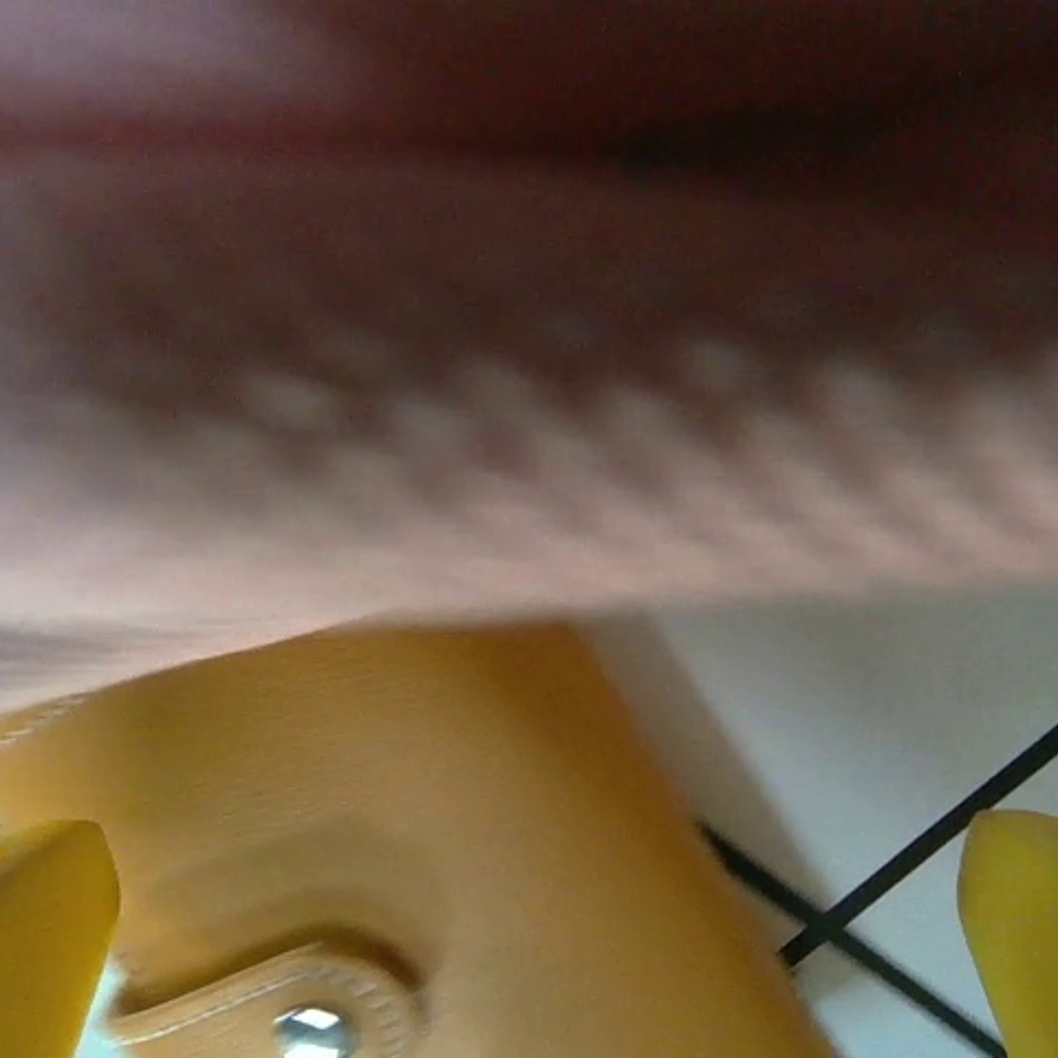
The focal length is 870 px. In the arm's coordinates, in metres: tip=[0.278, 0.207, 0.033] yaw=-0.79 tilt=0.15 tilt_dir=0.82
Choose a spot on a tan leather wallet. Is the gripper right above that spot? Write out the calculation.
Tan leather wallet: pixel (353, 821)
Where the gripper would land: (531, 804)
Offset right in the picture ≈ -0.021 m
Offset up in the picture ≈ -0.001 m
Picture right, in the arm's axes = (cos(yaw), sin(yaw)) = (cos(-0.79), sin(-0.79)) = (0.704, -0.710)
Picture up, in the arm's axes = (-sin(yaw), cos(yaw)) = (0.710, 0.704)
Move = offset right × picture right + offset up × picture up = -0.021 × (0.704, -0.710) + (-0.001) × (0.710, 0.704) = (-0.015, 0.014) m
Goal = tip + move = (0.278, 0.207) + (-0.015, 0.014) = (0.263, 0.221) m
Distance to move = √((-0.015)² + 0.014²) = 0.021 m
Lined up (within 0.02 m)? 0.021 ≥ 0.02, so no
